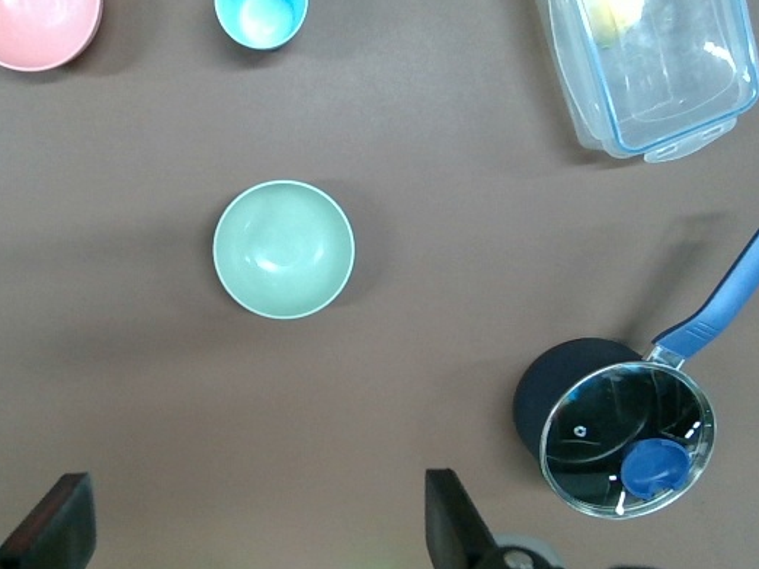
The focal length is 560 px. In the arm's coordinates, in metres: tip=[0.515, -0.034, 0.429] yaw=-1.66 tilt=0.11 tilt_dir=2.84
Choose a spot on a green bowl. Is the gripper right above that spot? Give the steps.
Green bowl: at (284, 235)
Where the gripper would land: (293, 239)
Offset right in the image ≈ -0.009 m
Offset up in the image ≈ 0.004 m
Image right, in the arm's axes = (cos(yaw), sin(yaw)) = (cos(-1.66), sin(-1.66)) = (-0.089, -0.996)
Image up, in the arm's axes = (-sin(yaw), cos(yaw)) = (0.996, -0.089)
Move = offset right × image right + offset up × image up = -0.009 × (-0.089, -0.996) + 0.004 × (0.996, -0.089) = (0.005, 0.009) m
New position = tip + move = (0.515, -0.034) + (0.005, 0.009) = (0.520, -0.025) m
Length of the move = √(0.005² + 0.009²) = 0.010 m
Lined up (within 0.02 m)? 0.010 < 0.02, so yes
